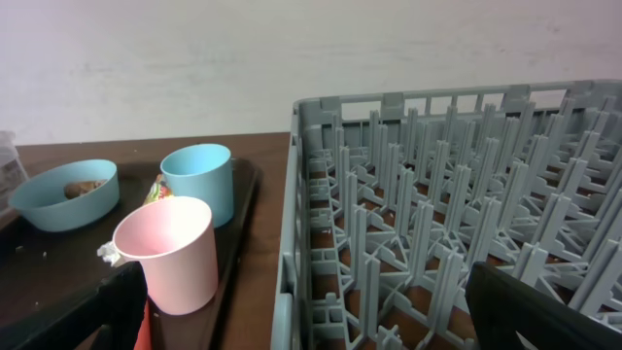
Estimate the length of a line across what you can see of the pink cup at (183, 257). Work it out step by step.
Physical size: about 10.0 cm
Edge pixels: (147, 205), (211, 298)
Size in the image = sqrt((211 - 147)^2 + (298 - 205)^2) = 113 px
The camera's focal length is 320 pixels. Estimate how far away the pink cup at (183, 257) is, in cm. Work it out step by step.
Distance from the camera = focal length * physical size / size in the image = 320 * 10.0 / 113 = 28.3 cm
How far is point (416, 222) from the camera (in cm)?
26.8
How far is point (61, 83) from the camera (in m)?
0.60
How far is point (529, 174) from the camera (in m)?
0.38
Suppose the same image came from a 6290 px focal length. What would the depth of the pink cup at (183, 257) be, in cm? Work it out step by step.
Distance from the camera = focal length * physical size / size in the image = 6290 * 10.0 / 113 = 556.6 cm
